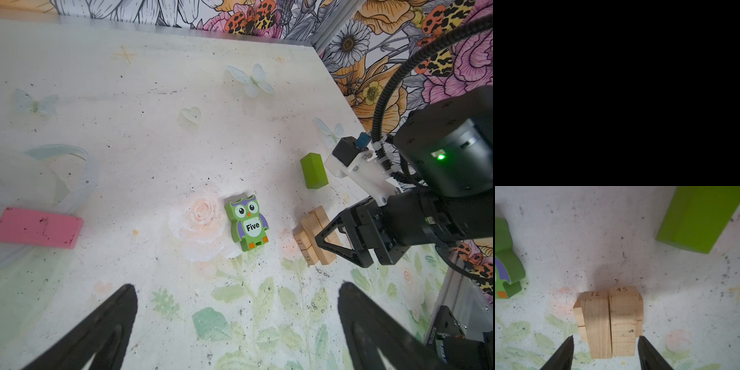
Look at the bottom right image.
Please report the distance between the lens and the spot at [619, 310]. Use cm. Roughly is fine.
9 centimetres.
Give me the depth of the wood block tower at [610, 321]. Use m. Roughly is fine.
0.10 metres.
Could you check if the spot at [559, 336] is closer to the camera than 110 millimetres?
No.
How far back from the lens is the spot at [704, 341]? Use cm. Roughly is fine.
15 centimetres.
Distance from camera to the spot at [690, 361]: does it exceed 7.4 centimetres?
Yes.
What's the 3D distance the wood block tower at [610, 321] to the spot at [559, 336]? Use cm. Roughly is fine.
9 centimetres.
